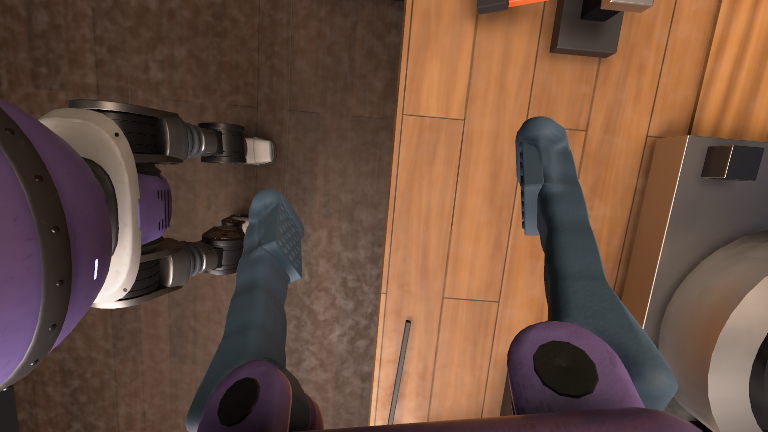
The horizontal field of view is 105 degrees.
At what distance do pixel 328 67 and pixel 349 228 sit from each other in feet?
2.207

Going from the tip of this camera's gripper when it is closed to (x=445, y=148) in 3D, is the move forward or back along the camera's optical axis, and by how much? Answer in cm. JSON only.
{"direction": "forward", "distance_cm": 39.7}

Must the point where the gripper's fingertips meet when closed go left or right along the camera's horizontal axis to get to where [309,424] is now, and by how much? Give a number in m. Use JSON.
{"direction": "left", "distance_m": 0.024}

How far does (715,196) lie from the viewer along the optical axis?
48.7 cm

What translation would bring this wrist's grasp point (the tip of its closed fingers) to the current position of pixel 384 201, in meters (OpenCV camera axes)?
(-0.004, -0.048, 1.164)

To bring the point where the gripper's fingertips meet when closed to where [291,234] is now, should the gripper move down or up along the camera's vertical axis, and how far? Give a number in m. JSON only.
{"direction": "down", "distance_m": 0.023}

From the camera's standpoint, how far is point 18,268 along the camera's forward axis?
321mm

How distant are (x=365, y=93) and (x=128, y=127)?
82.0 centimetres

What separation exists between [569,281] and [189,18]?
5.218ft

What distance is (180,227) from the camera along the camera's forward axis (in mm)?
1307

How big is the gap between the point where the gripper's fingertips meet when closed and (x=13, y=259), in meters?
0.443

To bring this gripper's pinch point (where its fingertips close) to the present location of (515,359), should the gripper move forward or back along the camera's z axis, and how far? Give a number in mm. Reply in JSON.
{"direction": "back", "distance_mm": 81}

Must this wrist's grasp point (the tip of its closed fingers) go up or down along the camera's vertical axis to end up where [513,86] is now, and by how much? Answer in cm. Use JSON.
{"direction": "up", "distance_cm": 21.0}

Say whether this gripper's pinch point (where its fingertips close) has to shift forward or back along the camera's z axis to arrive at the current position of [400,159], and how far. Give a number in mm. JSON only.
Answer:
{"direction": "forward", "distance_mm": 399}

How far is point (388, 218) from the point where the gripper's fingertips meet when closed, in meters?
0.416

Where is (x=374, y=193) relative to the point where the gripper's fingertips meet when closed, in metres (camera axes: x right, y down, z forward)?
(-0.047, -0.082, 1.159)

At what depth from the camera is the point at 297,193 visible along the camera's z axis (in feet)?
4.231

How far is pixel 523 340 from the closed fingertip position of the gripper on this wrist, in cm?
9.1

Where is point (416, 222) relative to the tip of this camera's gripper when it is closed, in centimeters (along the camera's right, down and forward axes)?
(5.5, 2.8, 41.8)

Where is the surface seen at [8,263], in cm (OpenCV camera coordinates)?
(-39.5, 5.0, 31.2)
